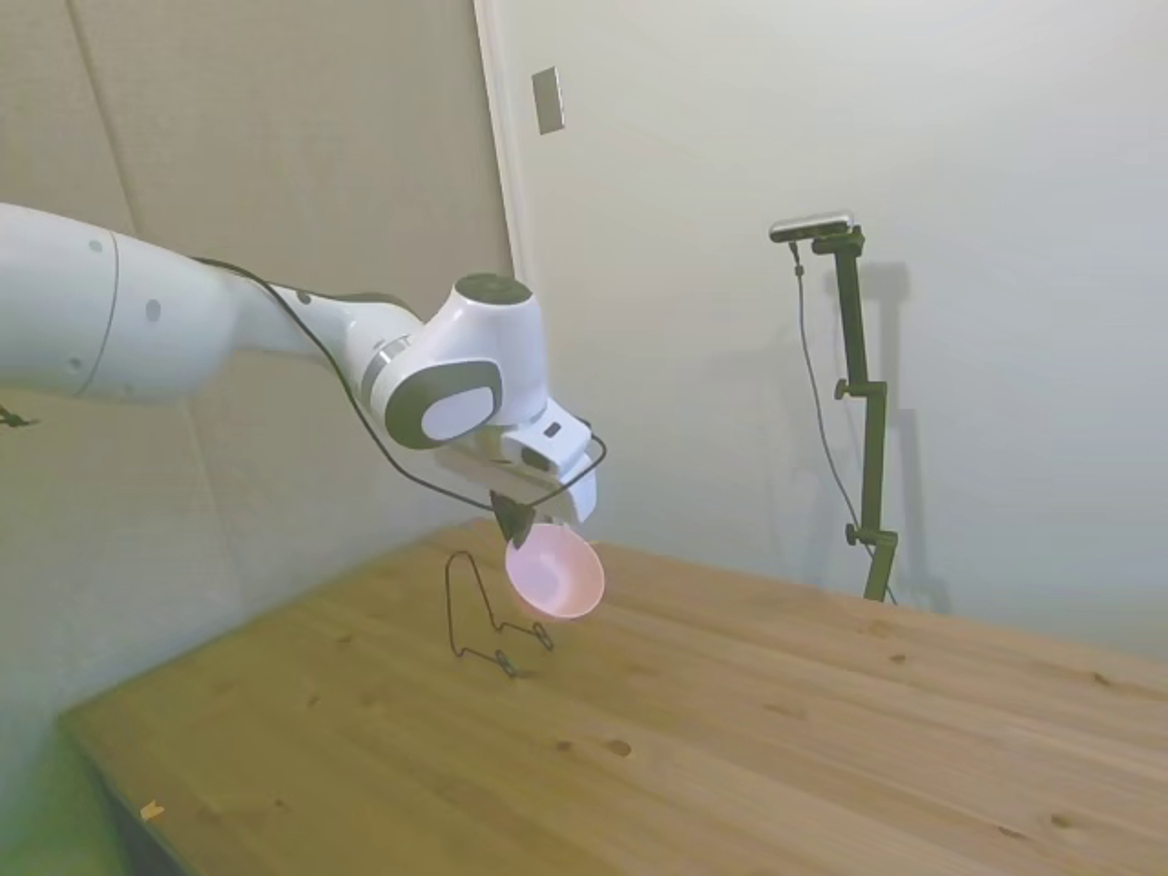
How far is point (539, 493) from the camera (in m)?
0.76
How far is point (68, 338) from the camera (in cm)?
41.0
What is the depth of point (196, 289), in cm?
46.0
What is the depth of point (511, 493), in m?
0.78
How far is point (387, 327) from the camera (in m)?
0.64
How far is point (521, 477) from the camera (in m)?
0.76
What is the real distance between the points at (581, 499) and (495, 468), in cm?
10.5
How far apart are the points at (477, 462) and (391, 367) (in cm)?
20.2
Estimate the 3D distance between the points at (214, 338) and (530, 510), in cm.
42.1
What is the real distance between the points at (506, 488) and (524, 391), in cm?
14.7
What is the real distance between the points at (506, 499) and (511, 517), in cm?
2.8
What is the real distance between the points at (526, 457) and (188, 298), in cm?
33.6
